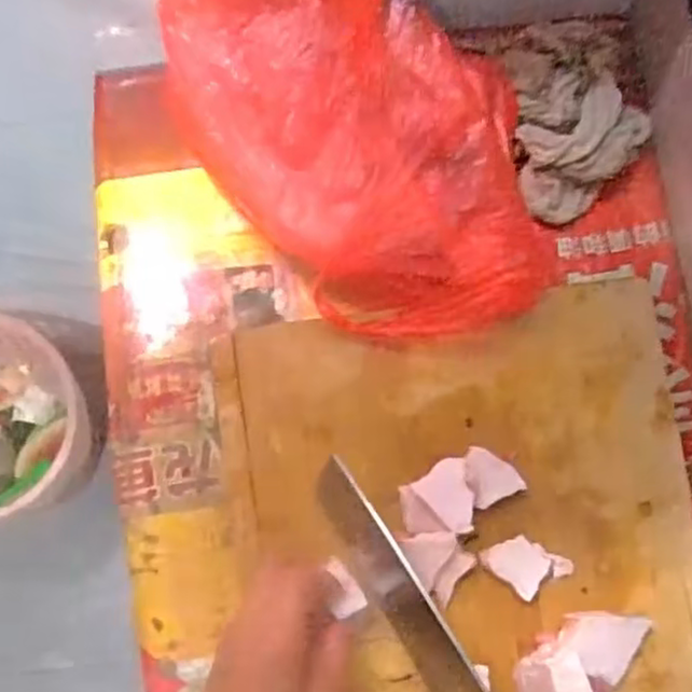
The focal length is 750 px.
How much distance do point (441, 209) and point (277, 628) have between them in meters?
0.269

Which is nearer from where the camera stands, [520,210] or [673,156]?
[520,210]

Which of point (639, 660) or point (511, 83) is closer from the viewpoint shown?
point (639, 660)

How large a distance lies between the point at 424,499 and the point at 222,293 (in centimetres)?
20.7

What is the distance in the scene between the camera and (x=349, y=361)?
499mm

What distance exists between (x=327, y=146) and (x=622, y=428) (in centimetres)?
25.9

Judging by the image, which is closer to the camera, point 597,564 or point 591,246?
point 597,564

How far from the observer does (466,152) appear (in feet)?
1.539

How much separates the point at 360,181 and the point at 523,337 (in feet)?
0.476

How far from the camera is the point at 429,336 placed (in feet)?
1.634

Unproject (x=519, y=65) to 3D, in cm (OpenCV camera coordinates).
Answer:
(11.9, -18.8, 55.3)

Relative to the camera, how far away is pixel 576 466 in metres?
0.486

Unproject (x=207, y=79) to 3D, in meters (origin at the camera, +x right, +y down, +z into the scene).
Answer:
(-0.080, -0.151, 0.466)

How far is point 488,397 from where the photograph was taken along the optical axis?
49.5 centimetres

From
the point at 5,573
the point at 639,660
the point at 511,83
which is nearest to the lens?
the point at 639,660

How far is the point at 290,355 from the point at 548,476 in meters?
0.188

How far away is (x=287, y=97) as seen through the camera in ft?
1.524

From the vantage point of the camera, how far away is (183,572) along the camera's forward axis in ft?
1.575

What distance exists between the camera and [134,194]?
1.776 feet

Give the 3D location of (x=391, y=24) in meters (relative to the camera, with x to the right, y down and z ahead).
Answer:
(0.027, -0.182, 0.469)

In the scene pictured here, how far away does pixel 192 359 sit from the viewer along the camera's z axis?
0.528 metres

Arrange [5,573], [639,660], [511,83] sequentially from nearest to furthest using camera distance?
[639,660]
[511,83]
[5,573]

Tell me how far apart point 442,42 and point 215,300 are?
218 mm
